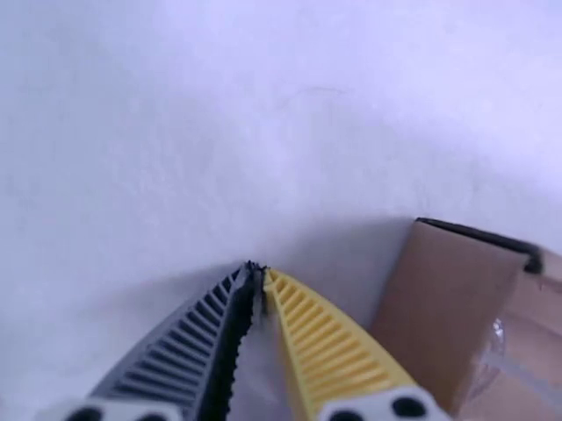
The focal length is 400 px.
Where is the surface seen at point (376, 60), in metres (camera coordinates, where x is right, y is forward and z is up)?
(0.034, 0.142, 0.055)

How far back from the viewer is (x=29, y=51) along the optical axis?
0.421 ft

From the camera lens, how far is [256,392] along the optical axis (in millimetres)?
149

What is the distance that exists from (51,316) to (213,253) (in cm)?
6.1

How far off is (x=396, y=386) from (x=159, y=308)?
0.299ft

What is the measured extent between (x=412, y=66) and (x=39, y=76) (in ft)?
0.417

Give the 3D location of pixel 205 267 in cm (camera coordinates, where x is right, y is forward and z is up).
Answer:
(-2.8, 14.4, -2.0)

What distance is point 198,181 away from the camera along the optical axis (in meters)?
0.140

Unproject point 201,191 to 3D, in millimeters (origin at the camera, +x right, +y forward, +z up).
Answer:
(-28, 140, 8)

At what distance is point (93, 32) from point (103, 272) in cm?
8.0

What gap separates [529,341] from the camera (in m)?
0.154

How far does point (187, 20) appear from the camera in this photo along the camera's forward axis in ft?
0.436

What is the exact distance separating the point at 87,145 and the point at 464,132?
13.4 centimetres

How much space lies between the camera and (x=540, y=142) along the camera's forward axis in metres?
0.153

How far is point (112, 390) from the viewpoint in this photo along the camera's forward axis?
8.2cm

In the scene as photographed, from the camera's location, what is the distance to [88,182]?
13.6 centimetres

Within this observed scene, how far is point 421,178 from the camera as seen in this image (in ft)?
0.491

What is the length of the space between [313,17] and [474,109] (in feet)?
0.224
